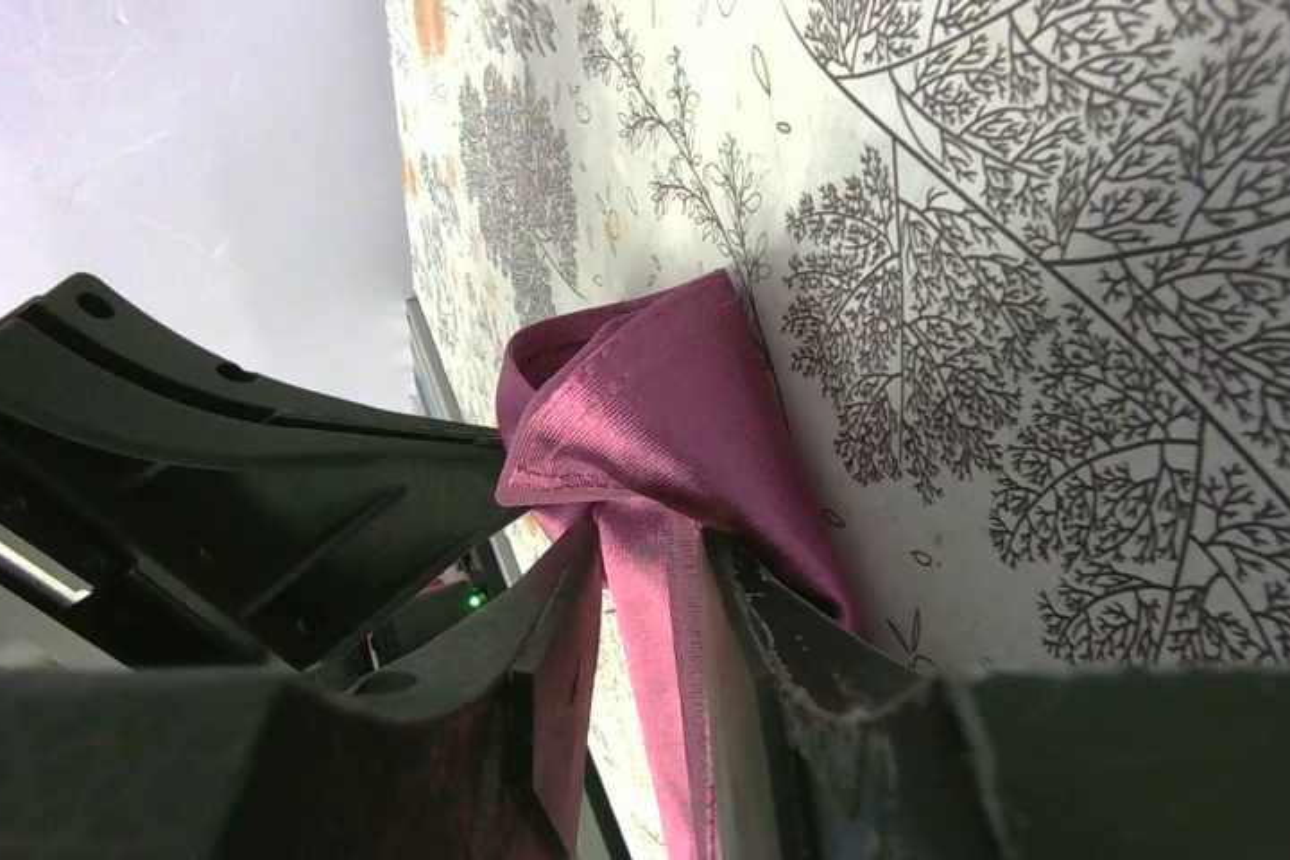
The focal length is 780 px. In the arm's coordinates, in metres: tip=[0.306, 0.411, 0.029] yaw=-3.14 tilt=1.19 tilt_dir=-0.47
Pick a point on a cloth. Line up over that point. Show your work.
Cloth: at (653, 452)
Where the gripper would land: (660, 531)
Gap right in the picture ≈ 0.013 m
Gap up in the picture ≈ 0.024 m
Picture right, in the arm's axes = (cos(yaw), sin(yaw)) = (cos(-3.14), sin(-3.14)) = (-1.000, -0.002)
Picture up, in the arm's axes = (-sin(yaw), cos(yaw)) = (0.002, -1.000)
Move = gap right × picture right + gap up × picture up = 0.013 × (-1.000, -0.002) + 0.024 × (0.002, -1.000) = (-0.013, -0.024) m
Target = tip + move = (0.306, 0.411) + (-0.013, -0.024) = (0.293, 0.387) m
Distance to move = √((-0.013)² + (-0.024)²) = 0.027 m
Lined up before moving (within 0.02 m)? 0.027 ≥ 0.02, so no
